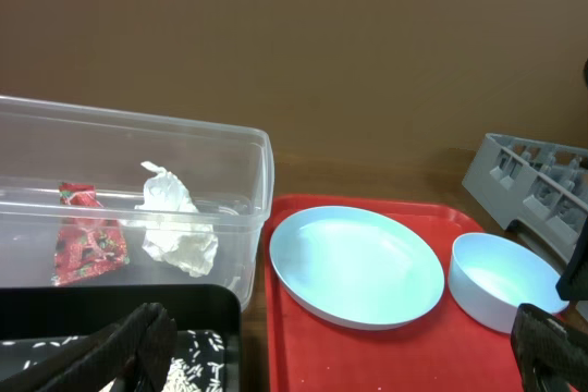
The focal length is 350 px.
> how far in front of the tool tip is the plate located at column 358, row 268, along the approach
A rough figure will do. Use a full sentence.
The fingertips would come level with the plate located at column 358, row 268 after a forward move of 0.24 m.
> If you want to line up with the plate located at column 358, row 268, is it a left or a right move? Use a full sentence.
To bring the tool in line with the plate located at column 358, row 268, nudge it right.
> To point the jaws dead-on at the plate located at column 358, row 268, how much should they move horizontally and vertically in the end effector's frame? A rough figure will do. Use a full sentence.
To center the plate located at column 358, row 268 on the tool axis, the gripper moves 0.02 m to the right and 0.17 m down.
